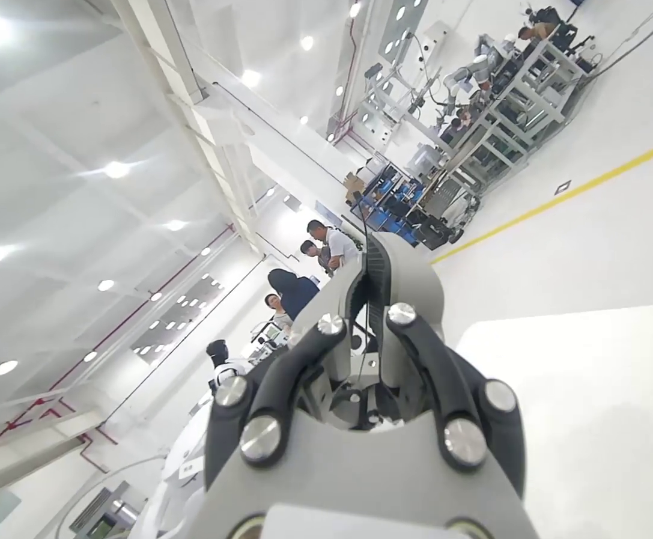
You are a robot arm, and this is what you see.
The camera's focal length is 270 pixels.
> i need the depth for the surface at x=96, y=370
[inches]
228.9 in.
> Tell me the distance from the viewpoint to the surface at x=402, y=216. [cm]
414.2 cm.
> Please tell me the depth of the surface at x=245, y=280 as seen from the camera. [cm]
625.3 cm.
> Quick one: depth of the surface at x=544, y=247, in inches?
63.7 in.
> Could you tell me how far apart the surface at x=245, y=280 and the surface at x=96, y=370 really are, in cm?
295.7 cm.
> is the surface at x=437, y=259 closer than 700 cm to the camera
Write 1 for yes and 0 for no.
1
